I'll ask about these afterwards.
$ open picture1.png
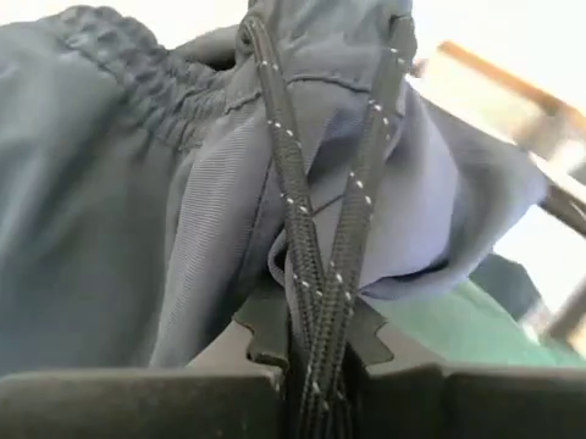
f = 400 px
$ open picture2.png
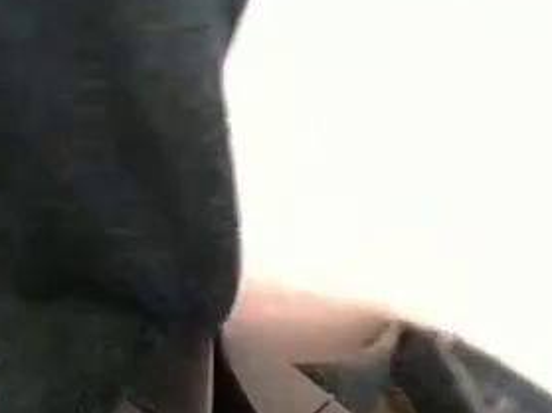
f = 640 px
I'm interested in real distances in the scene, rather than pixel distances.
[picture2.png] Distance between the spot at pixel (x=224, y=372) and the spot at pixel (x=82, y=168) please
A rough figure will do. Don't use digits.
Five centimetres.
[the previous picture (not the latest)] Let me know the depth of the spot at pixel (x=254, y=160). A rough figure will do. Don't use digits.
Ten centimetres.
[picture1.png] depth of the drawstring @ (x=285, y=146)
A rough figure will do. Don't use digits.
Ten centimetres.
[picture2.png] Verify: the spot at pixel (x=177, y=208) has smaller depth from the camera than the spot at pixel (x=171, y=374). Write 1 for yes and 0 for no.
0
